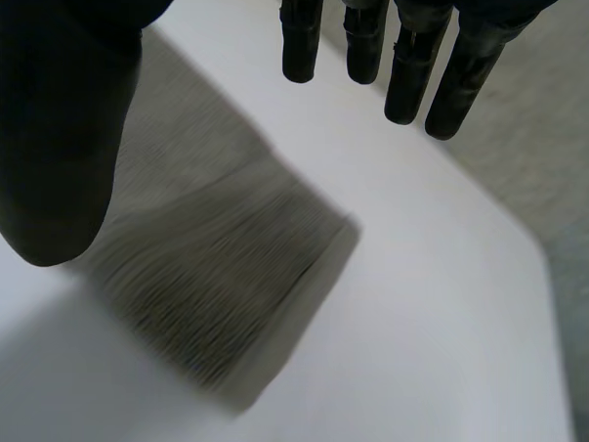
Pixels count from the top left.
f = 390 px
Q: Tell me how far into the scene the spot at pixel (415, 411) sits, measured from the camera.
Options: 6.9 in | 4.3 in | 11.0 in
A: 11.0 in
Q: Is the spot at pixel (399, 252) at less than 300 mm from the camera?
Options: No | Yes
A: No
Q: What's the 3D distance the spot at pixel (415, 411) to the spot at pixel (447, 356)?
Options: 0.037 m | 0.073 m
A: 0.073 m
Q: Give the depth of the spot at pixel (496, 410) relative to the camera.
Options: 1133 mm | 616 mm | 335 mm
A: 335 mm
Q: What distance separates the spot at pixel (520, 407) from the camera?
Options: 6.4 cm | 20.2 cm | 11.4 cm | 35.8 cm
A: 35.8 cm
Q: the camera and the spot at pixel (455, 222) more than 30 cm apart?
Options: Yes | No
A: Yes
